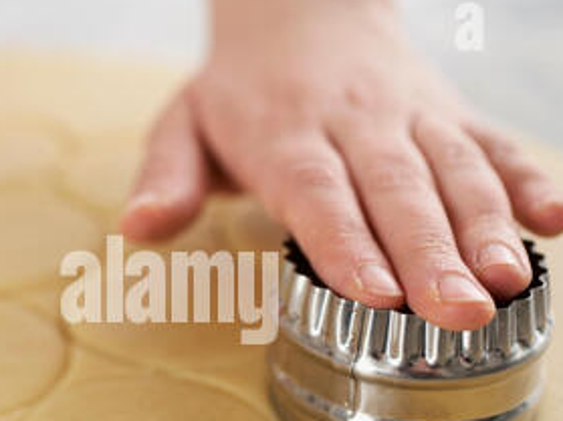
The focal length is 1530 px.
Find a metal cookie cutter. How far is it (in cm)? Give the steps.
Location: (406, 377)
Endpoints: (269, 363), (541, 389)
Size in pixels = √((541 − 269)² + (389 − 363)²) = 273 px
Actual size ≈ 7.4 cm
Depth = focal length × actual size / size in pixels = 1530 × 7.4 / 273 = 41.5 cm
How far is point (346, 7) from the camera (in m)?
0.550
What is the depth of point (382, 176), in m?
0.448
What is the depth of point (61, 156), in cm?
59.7
